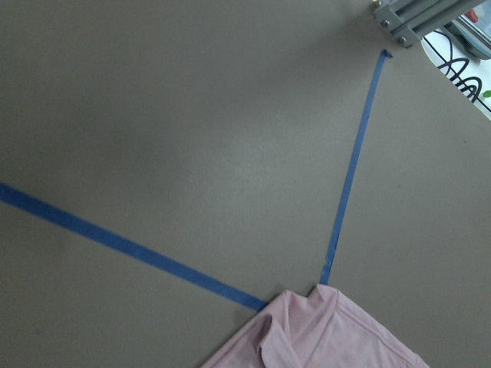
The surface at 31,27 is 0 inches above the work surface.
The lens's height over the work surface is 10 inches.
